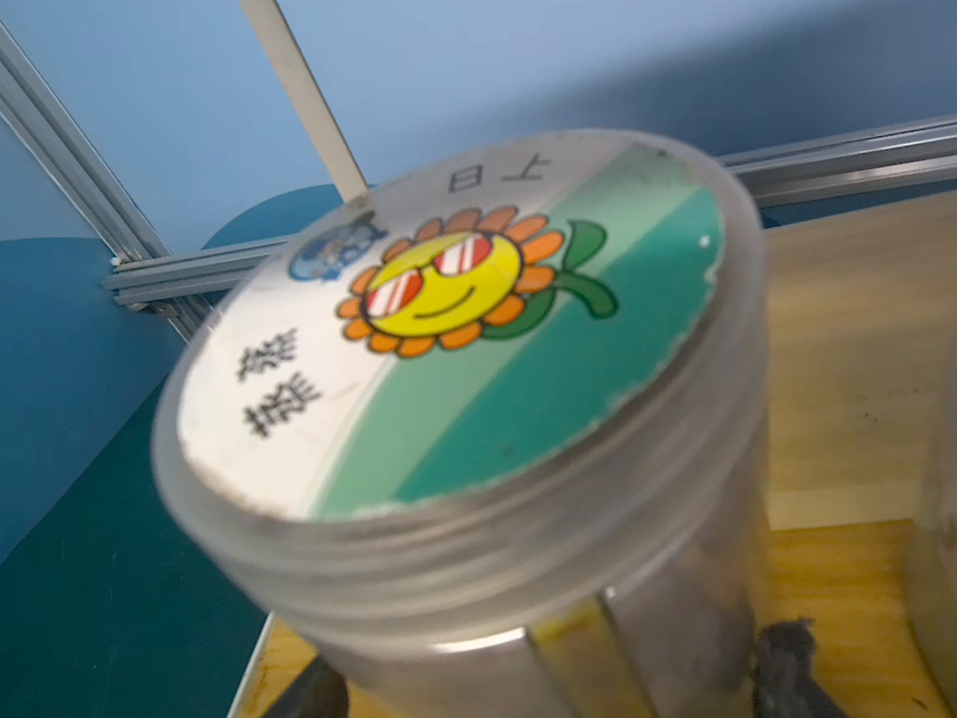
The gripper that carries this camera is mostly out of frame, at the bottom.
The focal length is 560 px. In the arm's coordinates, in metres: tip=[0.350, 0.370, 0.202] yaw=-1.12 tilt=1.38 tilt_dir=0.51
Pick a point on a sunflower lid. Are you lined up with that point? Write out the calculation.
Sunflower lid: pixel (448, 330)
Where the gripper would land if lowered vertically: (537, 696)
Error right in the picture ≈ 0.006 m (measured parallel to the ground, though from here the point appears left of the landing spot)
Error up in the picture ≈ 0.014 m
Picture right, in the arm's axes = (cos(yaw), sin(yaw)) = (cos(-1.12), sin(-1.12)) = (0.436, -0.900)
Picture up, in the arm's axes = (-sin(yaw), cos(yaw)) = (0.900, 0.436)
Move = error right × picture right + error up × picture up = 0.006 × (0.436, -0.900) + 0.014 × (0.900, 0.436) = (0.015, 0.001) m
Goal = tip + move = (0.350, 0.370) + (0.015, 0.001) = (0.365, 0.371) m
Distance to move = √(0.015² + 0.001²) = 0.015 m
Lined up (within 0.02 m)? 0.015 < 0.02, so yes
